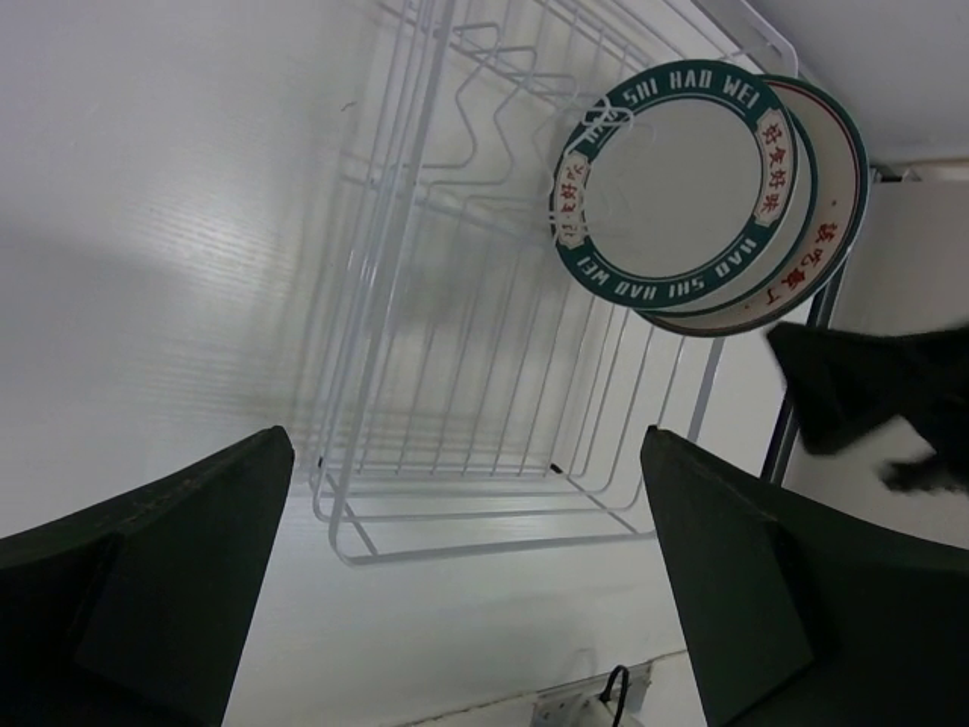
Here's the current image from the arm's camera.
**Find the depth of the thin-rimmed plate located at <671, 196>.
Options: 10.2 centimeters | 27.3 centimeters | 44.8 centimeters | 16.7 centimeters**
44.8 centimeters

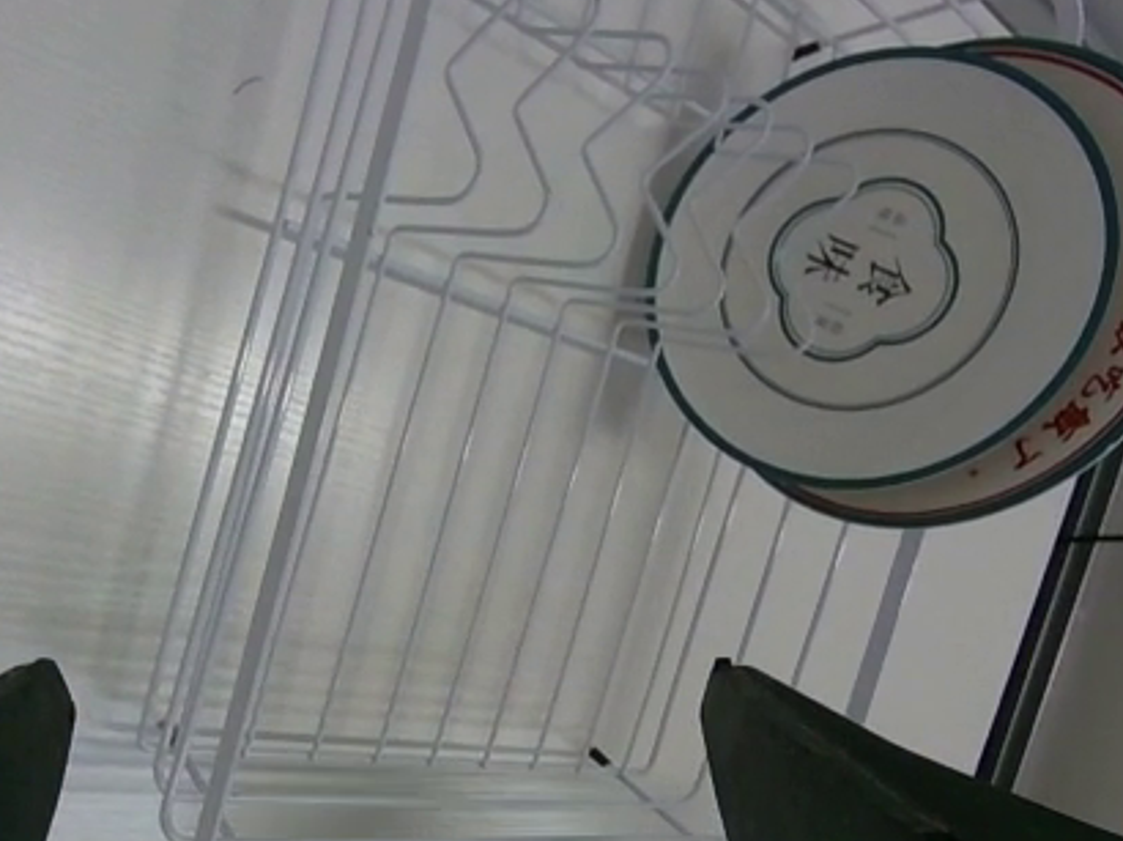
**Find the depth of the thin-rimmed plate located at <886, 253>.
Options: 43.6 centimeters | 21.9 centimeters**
43.6 centimeters

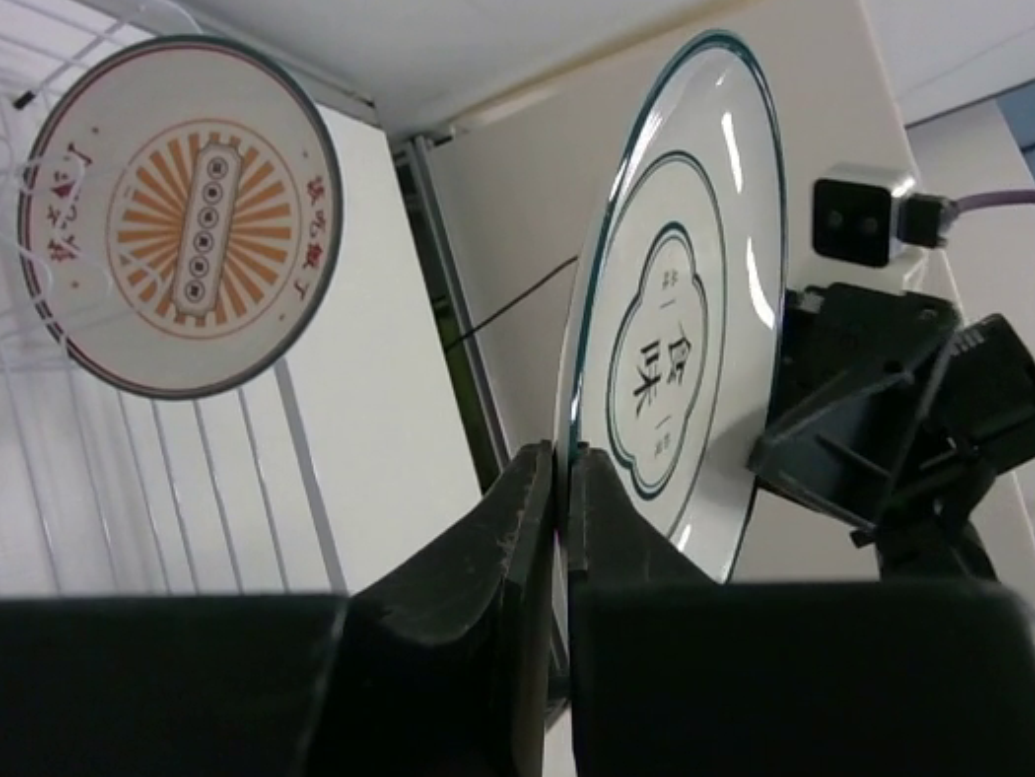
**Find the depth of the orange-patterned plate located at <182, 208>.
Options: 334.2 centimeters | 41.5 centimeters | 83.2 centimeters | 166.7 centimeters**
41.5 centimeters

